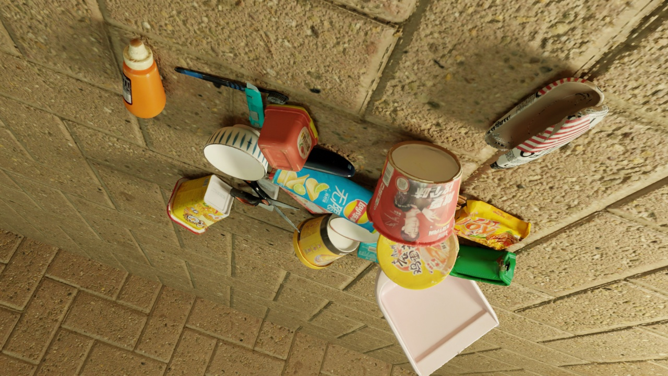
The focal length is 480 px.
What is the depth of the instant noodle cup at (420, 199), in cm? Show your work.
Opposite edges: (414, 141), (414, 246)
Physical size ≈ 15.5 cm
Size in pixels = 246 − 141 = 105 px
Distance from the camera = focal length × physical size / size in pixels = 480 × 15.5 / 105 = 70.9 cm
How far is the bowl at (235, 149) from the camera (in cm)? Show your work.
Opposite edges: (204, 156), (264, 156)
Physical size ≈ 10.6 cm
Size in pixels = 264 − 204 = 60 px
Distance from the camera = focal length × physical size / size in pixels = 480 × 10.6 / 60 = 84.8 cm
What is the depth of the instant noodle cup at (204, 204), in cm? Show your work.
Opposite edges: (167, 204), (232, 204)
Physical size ≈ 15.0 cm
Size in pixels = 232 − 167 = 65 px
Distance from the camera = focal length × physical size / size in pixels = 480 × 15.0 / 65 = 110.8 cm
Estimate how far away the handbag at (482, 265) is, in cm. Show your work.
Opposite edges: (456, 259), (514, 270)
Physical size ≈ 11.8 cm
Size in pixels = √((514 − 456)² + (270 − 259)²) = 59 px
Distance from the camera = focal length × physical size / size in pixels = 480 × 11.8 / 59 = 96.0 cm
